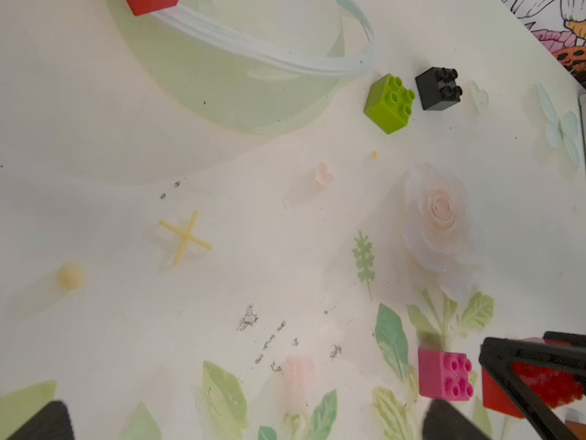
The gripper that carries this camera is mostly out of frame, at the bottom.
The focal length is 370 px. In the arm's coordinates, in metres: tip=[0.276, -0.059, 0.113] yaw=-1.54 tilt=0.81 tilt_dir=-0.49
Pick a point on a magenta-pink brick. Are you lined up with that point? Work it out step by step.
Magenta-pink brick: at (444, 370)
Spot straight below the gripper: (154, 362)
Error right in the picture ≈ 0.214 m
Error up in the picture ≈ -0.019 m
Picture right, in the arm's axes = (cos(yaw), sin(yaw)) = (cos(-1.54), sin(-1.54)) = (0.031, -1.000)
Picture up, in the arm's axes = (-sin(yaw), cos(yaw)) = (1.000, 0.031)
Move = error right × picture right + error up × picture up = 0.214 × (0.031, -1.000) + (-0.019) × (1.000, 0.031) = (-0.012, -0.215) m
Goal = tip + move = (0.276, -0.059) + (-0.012, -0.215) = (0.264, -0.274) m
Distance to move = √((-0.012)² + (-0.215)²) = 0.215 m
Lined up (within 0.02 m)? 0.215 ≥ 0.02, so no
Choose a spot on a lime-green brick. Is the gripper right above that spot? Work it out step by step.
Lime-green brick: at (390, 101)
Spot straight below the gripper: (154, 362)
Error right in the picture ≈ 0.175 m
Error up in the picture ≈ 0.176 m
Picture right, in the arm's axes = (cos(yaw), sin(yaw)) = (cos(-1.54), sin(-1.54)) = (0.031, -1.000)
Picture up, in the arm's axes = (-sin(yaw), cos(yaw)) = (1.000, 0.031)
Move = error right × picture right + error up × picture up = 0.175 × (0.031, -1.000) + 0.176 × (1.000, 0.031) = (0.181, -0.170) m
Goal = tip + move = (0.276, -0.059) + (0.181, -0.170) = (0.457, -0.229) m
Distance to move = √(0.181² + (-0.170)²) = 0.248 m
Lined up (within 0.02 m)? 0.248 ≥ 0.02, so no
